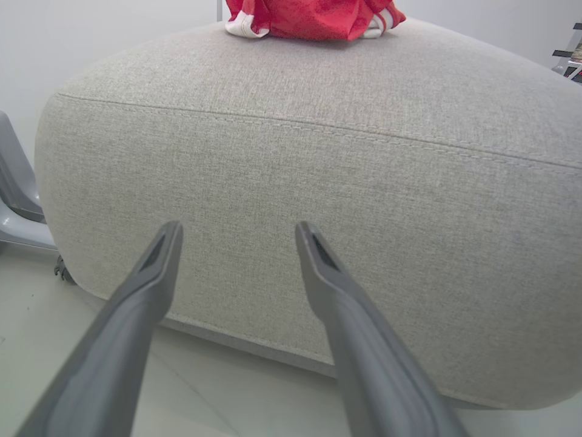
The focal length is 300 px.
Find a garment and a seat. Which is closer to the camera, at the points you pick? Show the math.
Garment: pixel (348, 20), depth ≈ 25.1 cm
Seat: pixel (408, 138), depth ≈ 18.5 cm
Comparison: 18.5 < 25.1
Closer: seat
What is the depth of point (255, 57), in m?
0.250
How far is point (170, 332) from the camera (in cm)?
42.7
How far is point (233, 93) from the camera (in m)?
0.218
